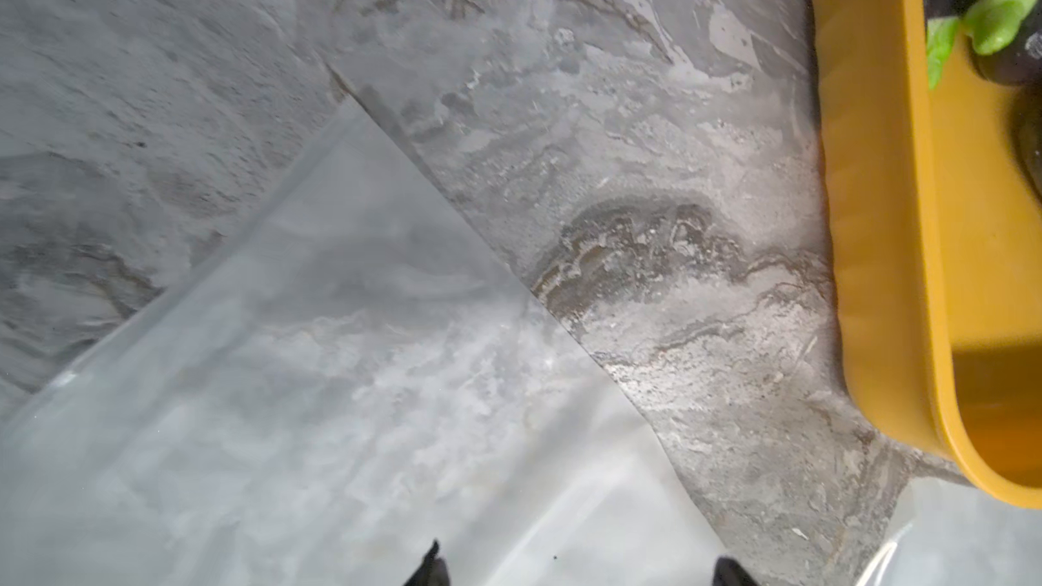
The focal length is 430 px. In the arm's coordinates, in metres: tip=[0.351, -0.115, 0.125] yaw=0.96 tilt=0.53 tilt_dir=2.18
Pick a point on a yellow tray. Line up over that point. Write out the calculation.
Yellow tray: pixel (981, 375)
Spot straight below the gripper: (536, 461)
Offset right in the picture ≈ 0.255 m
Offset up in the picture ≈ 0.033 m
Picture right, in the arm's axes = (cos(yaw), sin(yaw)) = (cos(0.96), sin(0.96)) = (0.574, 0.819)
Picture up, in the arm's axes = (-sin(yaw), cos(yaw)) = (-0.819, 0.574)
Move = offset right * picture right + offset up * picture up = 0.255 * (0.574, 0.819) + 0.033 * (-0.819, 0.574) = (0.119, 0.228) m
New position = tip + move = (0.351, -0.115) + (0.119, 0.228) = (0.470, 0.113) m
Distance to move = sqrt(0.119^2 + 0.228^2) = 0.257 m
Already lined up (within 0.02 m)? 0.257 >= 0.02, so no
